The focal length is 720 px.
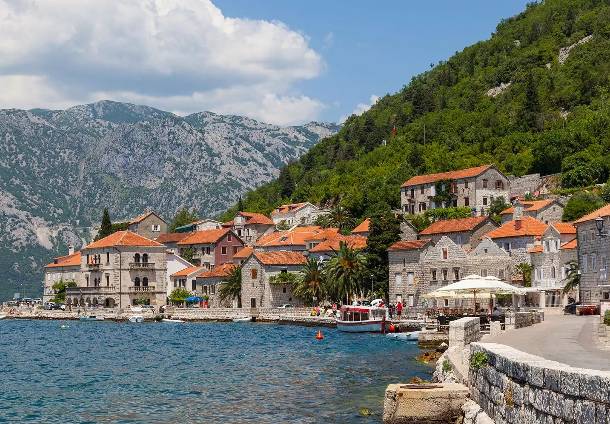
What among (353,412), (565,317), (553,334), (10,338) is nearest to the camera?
(353,412)

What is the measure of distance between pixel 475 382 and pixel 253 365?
948 inches

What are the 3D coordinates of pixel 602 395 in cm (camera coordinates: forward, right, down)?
(933, 388, 240)

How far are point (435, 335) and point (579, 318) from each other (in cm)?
930

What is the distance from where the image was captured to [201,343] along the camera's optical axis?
5580cm

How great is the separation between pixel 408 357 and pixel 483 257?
30520 mm

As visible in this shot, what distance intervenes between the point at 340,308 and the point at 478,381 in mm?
54745

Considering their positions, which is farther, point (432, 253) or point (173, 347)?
point (432, 253)

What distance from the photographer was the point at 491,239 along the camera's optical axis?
74.9 metres

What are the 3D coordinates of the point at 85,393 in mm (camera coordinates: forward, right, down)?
(30297, -9288, 7688)

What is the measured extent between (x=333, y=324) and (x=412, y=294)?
9187 mm

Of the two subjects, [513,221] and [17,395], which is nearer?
[17,395]

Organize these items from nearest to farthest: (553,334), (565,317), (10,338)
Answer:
(553,334) → (565,317) → (10,338)

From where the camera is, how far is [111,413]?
82.6 ft

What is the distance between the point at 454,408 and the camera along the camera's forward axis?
1745 cm

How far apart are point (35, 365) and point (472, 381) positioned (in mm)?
32654

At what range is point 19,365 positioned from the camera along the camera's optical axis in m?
43.1

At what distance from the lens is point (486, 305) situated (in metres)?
59.1

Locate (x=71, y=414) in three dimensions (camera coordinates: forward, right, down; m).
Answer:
(25.21, -8.22, 7.15)

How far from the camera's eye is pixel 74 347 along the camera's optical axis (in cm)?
5460

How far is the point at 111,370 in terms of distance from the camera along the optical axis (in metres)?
39.0

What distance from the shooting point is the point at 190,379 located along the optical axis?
112 ft
